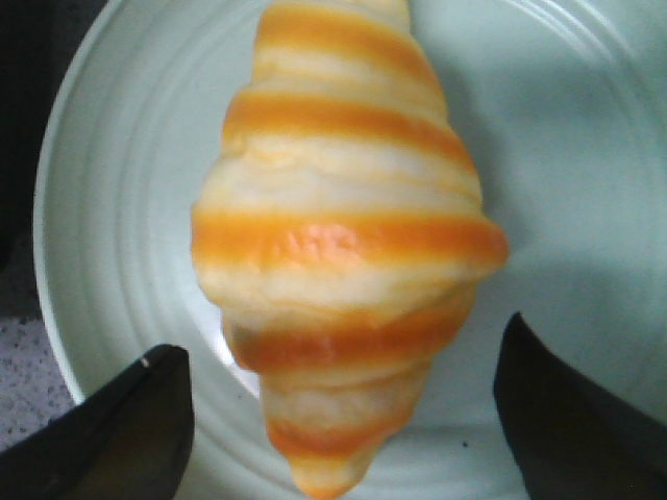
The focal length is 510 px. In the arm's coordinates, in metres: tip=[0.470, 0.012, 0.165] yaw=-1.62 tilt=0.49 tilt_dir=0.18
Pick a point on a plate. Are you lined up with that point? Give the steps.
Plate: pixel (557, 83)
Going straight down, the gripper lands at: (343, 378)
Error right in the picture: about 0.062 m
Error up in the picture: about 0.081 m
Picture right, in the arm's axes = (cos(yaw), sin(yaw)) = (cos(-1.62), sin(-1.62)) = (-0.049, -0.999)
Picture up, in the arm's axes = (-sin(yaw), cos(yaw)) = (0.999, -0.049)
Move = error right * picture right + error up * picture up = 0.062 * (-0.049, -0.999) + 0.081 * (0.999, -0.049) = (0.078, -0.066) m
Target = tip + move = (0.470, 0.012) + (0.078, -0.066) = (0.548, -0.054) m
Distance to move = sqrt(0.078^2 + (-0.066)^2) = 0.102 m
Lined up (within 0.02 m)? 0.102 >= 0.02, so no
